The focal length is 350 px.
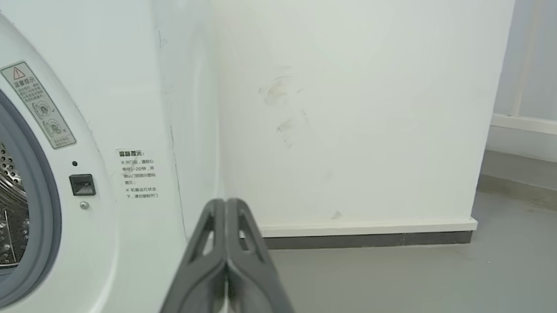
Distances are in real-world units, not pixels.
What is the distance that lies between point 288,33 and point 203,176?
527 millimetres

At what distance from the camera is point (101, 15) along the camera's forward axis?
26.3cm

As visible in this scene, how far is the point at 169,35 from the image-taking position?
31.5 cm

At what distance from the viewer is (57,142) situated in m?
0.31

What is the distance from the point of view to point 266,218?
1036 mm

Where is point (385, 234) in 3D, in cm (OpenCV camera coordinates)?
(30.1, 22.4, 104.8)

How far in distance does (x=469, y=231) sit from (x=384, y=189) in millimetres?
279

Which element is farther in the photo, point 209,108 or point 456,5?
point 456,5

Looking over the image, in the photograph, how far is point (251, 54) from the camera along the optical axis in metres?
0.89

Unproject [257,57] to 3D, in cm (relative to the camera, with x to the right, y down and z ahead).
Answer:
(-5.4, -24.2, 89.3)

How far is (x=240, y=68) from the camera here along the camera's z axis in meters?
0.90

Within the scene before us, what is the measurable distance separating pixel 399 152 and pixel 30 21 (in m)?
0.89

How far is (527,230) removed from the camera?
1.15 metres

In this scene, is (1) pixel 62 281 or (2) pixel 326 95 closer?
(1) pixel 62 281

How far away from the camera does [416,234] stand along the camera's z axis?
1.05m

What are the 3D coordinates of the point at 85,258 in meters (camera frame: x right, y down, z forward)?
(-0.212, 0.111, 0.355)

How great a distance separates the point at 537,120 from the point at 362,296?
1.07 meters

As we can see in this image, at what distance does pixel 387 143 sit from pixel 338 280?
37.7 centimetres

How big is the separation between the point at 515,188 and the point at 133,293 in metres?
1.39

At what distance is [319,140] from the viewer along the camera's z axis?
38.01 inches

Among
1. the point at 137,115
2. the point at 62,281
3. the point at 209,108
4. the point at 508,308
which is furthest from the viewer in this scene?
the point at 508,308

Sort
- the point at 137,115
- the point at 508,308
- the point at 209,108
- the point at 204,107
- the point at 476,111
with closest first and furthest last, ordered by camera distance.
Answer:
the point at 137,115 < the point at 204,107 < the point at 209,108 < the point at 508,308 < the point at 476,111
